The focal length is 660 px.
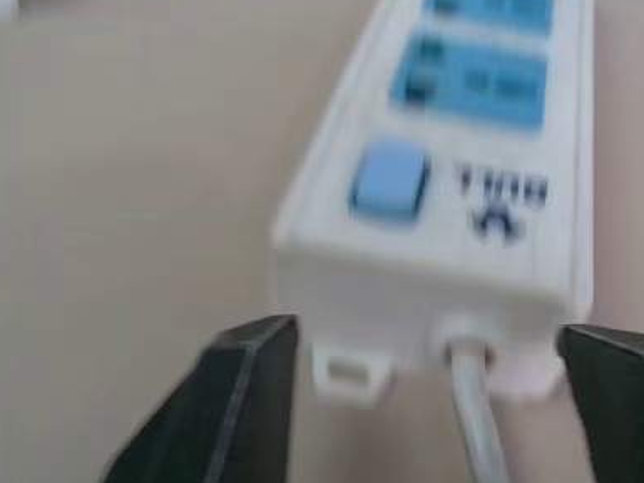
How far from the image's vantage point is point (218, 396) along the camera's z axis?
74mm

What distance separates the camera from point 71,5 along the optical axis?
240 mm

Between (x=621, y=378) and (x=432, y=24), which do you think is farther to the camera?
(x=432, y=24)

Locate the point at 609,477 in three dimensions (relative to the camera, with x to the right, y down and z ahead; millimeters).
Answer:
(39, 32, 85)

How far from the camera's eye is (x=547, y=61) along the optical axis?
0.545 feet

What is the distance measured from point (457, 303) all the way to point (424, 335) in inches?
0.42

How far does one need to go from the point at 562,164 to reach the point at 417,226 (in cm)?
4.0

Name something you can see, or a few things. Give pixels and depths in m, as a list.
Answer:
- blue switch [388,183]: 0.128 m

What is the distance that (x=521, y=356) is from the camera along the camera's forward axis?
12.8 centimetres

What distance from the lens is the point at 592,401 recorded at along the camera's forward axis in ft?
0.312

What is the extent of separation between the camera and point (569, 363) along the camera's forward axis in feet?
0.353

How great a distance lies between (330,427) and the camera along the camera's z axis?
0.139 m

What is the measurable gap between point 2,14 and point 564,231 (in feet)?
0.647

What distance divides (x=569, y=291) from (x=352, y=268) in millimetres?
40

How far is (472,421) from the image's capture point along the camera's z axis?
0.407 ft

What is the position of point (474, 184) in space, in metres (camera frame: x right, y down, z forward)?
(0.031, -0.012, 0.133)

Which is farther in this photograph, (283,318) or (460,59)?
(460,59)

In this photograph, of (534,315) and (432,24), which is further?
(432,24)
